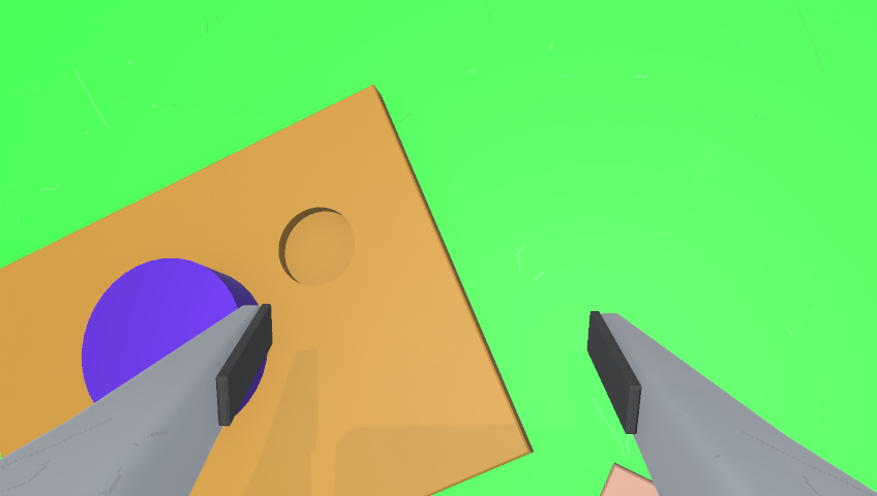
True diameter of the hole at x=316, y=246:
2cm
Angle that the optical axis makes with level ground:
72°
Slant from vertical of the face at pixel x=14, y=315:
90°
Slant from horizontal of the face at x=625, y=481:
0°
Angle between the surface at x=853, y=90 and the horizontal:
0°
